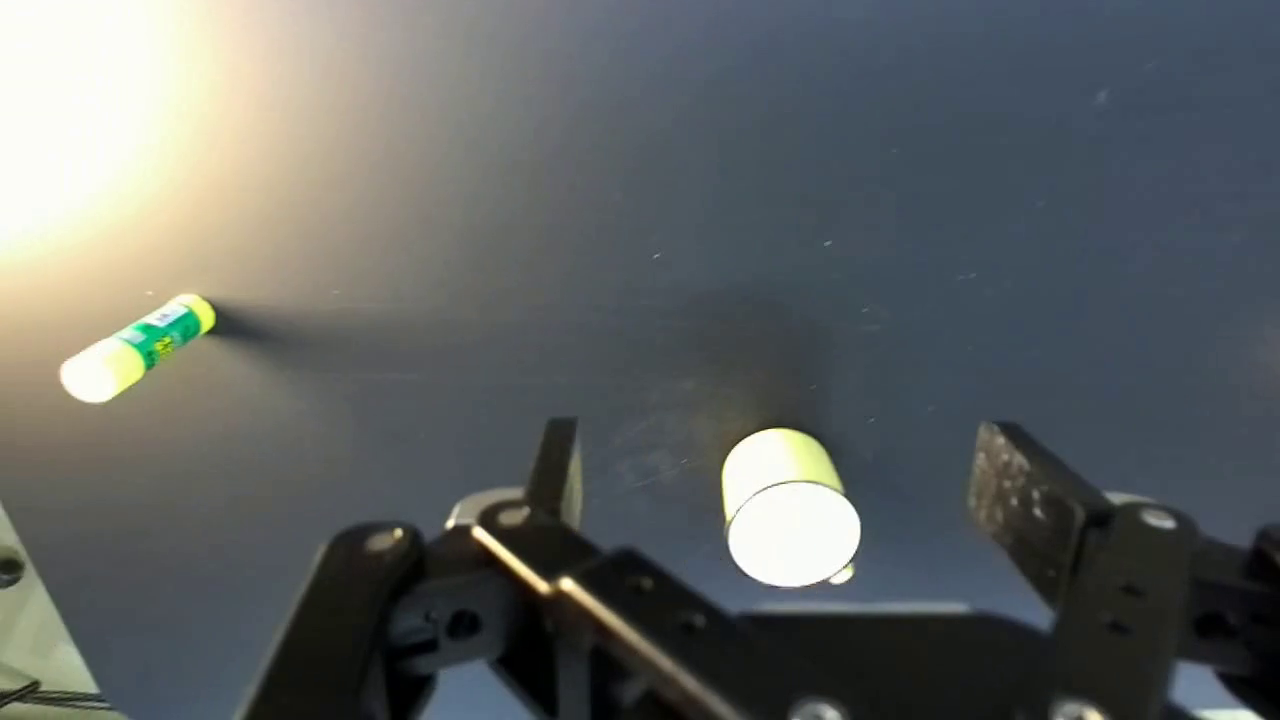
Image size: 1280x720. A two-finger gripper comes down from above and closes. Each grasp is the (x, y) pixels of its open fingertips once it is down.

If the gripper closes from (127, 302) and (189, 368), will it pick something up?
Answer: No

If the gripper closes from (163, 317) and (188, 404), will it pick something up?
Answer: No

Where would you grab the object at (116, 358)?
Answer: [[88, 327], [150, 392]]

